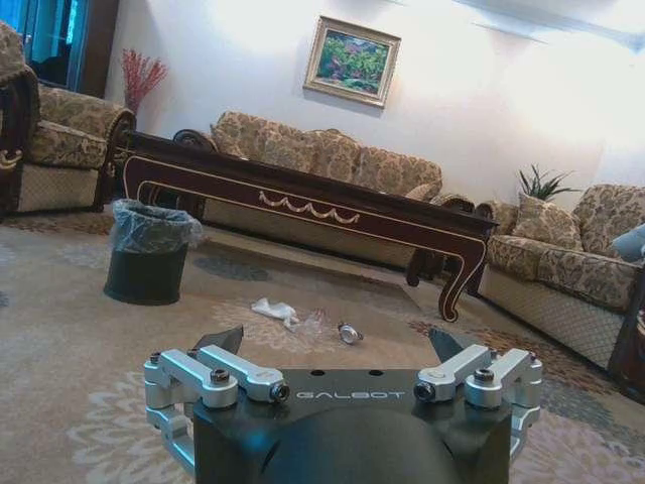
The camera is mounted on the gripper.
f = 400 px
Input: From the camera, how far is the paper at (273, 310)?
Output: Roughly 138.5 centimeters
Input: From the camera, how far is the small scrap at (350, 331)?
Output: Roughly 124.7 centimeters
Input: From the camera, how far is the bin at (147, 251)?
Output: Roughly 114.0 centimeters
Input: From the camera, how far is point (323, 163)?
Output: Roughly 351.1 centimeters
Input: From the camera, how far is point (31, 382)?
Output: Roughly 69.9 centimeters
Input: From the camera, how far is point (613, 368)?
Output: Roughly 147.1 centimeters
